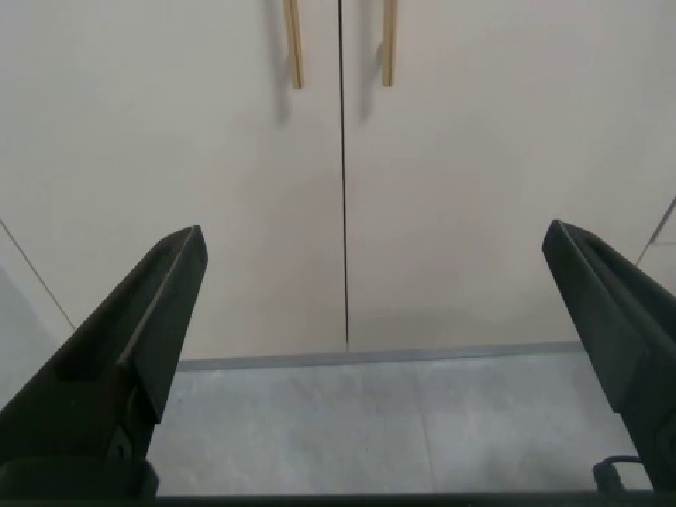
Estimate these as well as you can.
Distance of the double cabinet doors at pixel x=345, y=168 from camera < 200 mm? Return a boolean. False
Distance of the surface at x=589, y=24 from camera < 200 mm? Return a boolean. False
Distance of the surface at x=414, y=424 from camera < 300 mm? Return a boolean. False
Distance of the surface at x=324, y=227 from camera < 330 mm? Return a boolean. False
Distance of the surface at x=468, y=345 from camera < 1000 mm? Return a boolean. True
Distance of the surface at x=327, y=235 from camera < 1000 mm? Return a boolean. True
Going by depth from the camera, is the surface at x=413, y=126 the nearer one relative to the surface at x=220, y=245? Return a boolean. True
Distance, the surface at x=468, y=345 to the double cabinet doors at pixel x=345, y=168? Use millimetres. ~388 mm.
